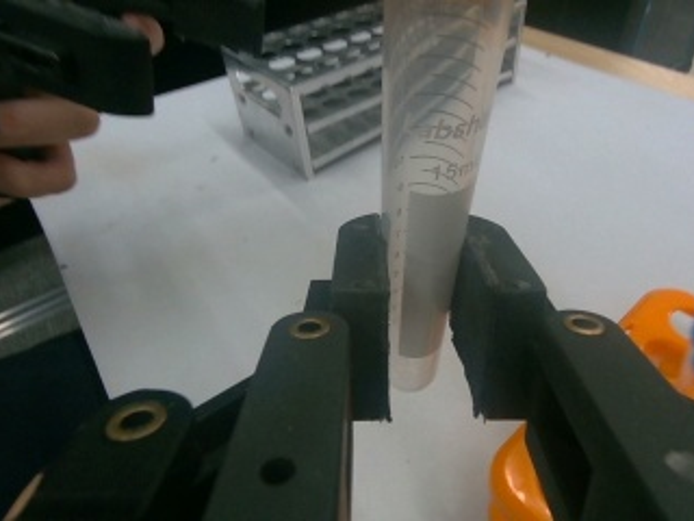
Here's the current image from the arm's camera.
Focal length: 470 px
Can you see whether the point at <272, 183> or the point at <1, 77> is farther from the camera?
Answer:
The point at <272, 183>.
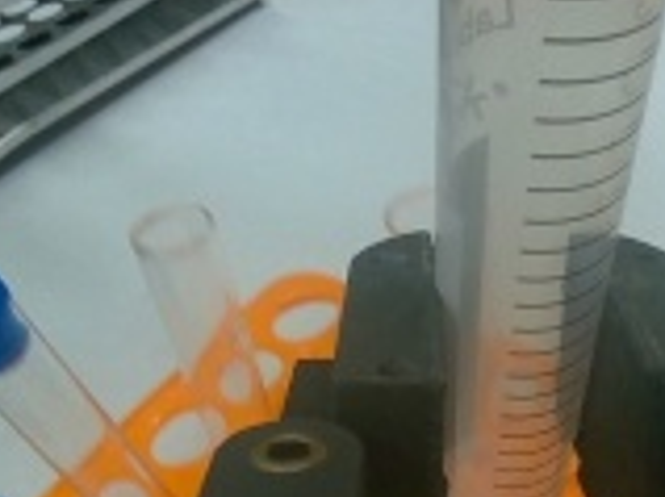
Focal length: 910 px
Can you see whether the point at <6, 361> or the tube near <558, 219> is farther from the camera?
Answer:
The point at <6, 361>.
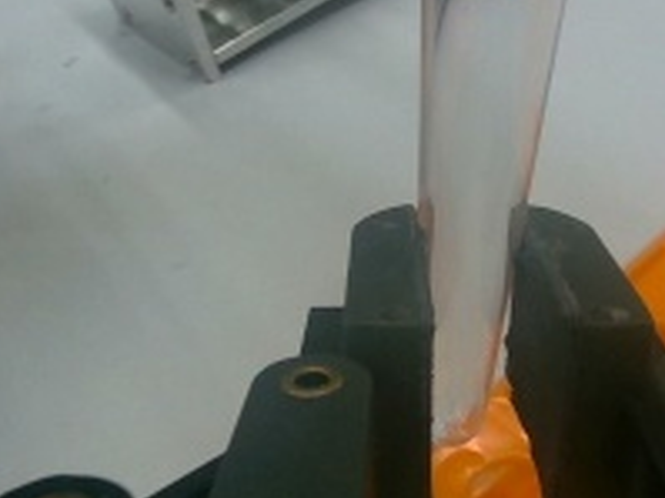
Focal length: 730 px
Can you see whether the point at <31, 155> or the blue-capped tube near <486, 128> is farther from the camera?
Answer:
The point at <31, 155>.
